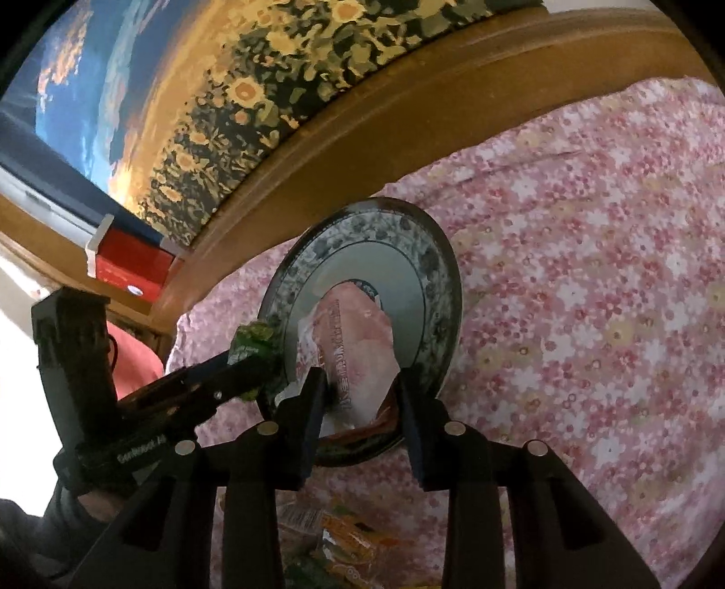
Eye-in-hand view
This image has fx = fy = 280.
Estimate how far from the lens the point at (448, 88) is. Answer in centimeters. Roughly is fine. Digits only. 11
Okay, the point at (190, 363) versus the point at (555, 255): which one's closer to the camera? point at (555, 255)
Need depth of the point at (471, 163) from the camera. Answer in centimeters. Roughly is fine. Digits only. 14
